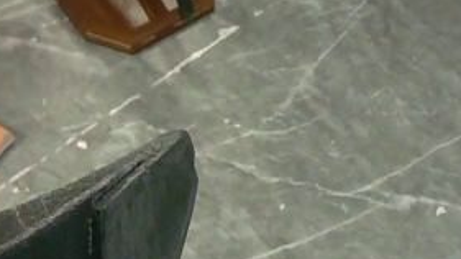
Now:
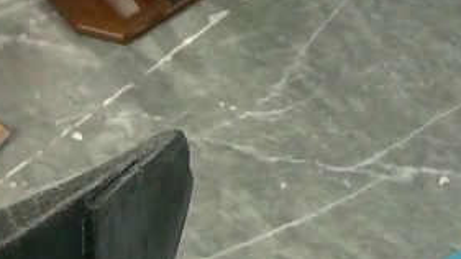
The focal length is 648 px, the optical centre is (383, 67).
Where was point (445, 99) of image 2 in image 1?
[447, 128]
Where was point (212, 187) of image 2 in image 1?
[212, 205]
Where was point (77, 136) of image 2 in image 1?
[82, 145]
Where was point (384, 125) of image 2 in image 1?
[385, 152]
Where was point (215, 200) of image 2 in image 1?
[214, 218]
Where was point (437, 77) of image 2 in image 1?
[440, 106]
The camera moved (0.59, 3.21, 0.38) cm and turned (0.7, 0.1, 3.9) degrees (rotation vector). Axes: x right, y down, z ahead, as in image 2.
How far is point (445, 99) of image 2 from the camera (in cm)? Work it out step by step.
In image 1: (447, 128)
Lens distortion: small
Corrected for the turn = (447, 128) rotated by (-0.7, -0.1, -3.9) degrees = (450, 132)
Shift in y = 132 - 99 = 33 px
Pixels from centre = 132 - 67 = 65 px
Depth = (focal length · move down - pixels from centre · move ahead) / shift = (648 · 3.21 - 65 · 0.38) / 33 = (2080.08 - 24.7) / 33 = 2055.38 / 33 = 62.3 cm
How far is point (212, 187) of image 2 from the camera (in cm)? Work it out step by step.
In image 1: (212, 205)
Lens distortion: small
Corrected for the turn = (212, 205) rotated by (-0.7, -0.1, -3.9) degrees = (220, 225)
Shift in y = 225 - 187 = 38 px
Pixels from centre = 225 - 67 = 158 px
Depth = (focal length · move down - pixels from centre · move ahead) / shift = (648 · 3.21 - 158 · 0.38) / 38 = (2080.08 - 60.04) / 38 = 2020.04 / 38 = 53.2 cm
